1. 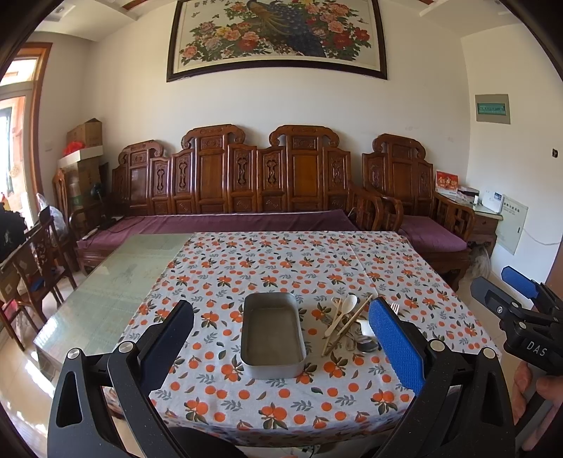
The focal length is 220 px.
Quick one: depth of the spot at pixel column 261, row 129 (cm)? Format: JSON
{"result_cm": 150}
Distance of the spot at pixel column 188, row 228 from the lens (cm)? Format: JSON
{"result_cm": 131}
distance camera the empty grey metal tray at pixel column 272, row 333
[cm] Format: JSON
{"result_cm": 47}
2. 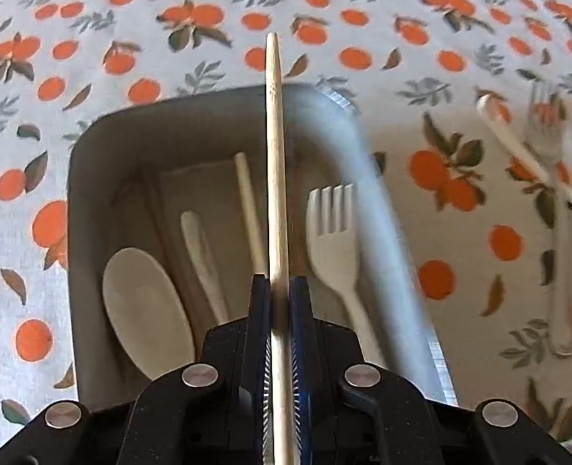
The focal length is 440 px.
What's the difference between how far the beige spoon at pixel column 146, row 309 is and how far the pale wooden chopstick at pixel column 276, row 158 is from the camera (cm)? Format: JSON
{"result_cm": 3}
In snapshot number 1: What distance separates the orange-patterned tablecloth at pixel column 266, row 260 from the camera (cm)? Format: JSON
{"result_cm": 76}
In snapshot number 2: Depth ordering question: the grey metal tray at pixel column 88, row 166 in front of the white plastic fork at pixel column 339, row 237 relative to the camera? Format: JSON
{"result": true}
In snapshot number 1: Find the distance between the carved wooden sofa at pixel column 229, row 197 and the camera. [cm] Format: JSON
{"result_cm": 158}
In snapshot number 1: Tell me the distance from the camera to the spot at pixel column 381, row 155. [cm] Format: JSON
{"result_cm": 150}
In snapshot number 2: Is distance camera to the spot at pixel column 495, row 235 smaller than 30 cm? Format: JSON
{"result": true}
